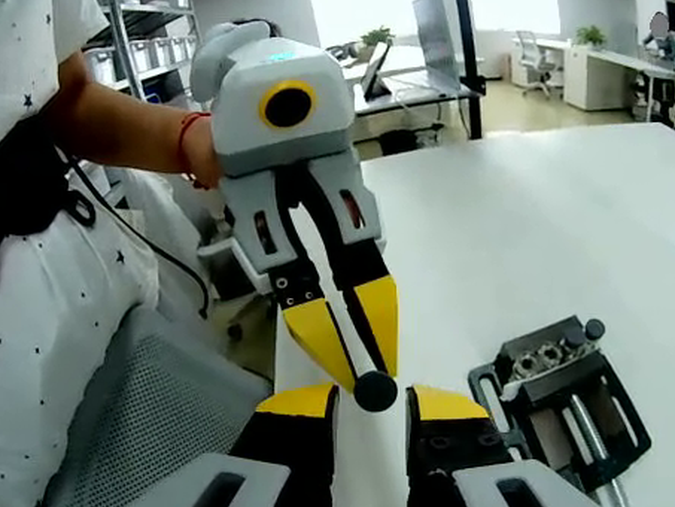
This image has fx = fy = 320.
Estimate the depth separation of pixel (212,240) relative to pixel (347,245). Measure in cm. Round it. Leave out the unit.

83

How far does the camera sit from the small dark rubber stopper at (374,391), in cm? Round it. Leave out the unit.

12

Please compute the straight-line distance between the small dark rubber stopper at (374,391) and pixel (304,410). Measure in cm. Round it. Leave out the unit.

4

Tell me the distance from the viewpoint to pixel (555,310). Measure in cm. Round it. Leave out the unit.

28

